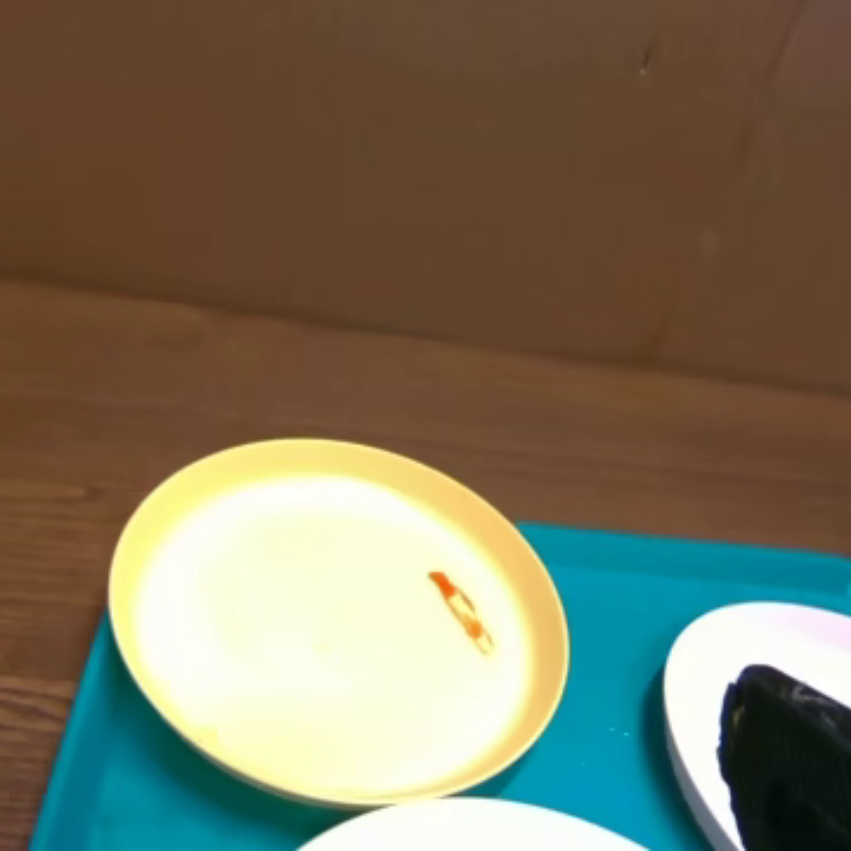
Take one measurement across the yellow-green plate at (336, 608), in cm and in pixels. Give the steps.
Real span ≈ 18.1 cm
Edge pixels: (117, 550), (559, 697)
Apparent span = √((559 − 117)² + (697 − 550)²) = 466 px
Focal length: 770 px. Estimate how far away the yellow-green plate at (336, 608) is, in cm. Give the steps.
Distance = focal length × real span / apparent span = 770 × 18.1 / 466 = 29.9 cm
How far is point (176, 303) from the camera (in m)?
0.60
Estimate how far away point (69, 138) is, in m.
0.54
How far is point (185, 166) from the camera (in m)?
0.55
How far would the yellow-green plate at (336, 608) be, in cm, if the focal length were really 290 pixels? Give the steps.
Distance = focal length × real span / apparent span = 290 × 18.1 / 466 = 11.3 cm
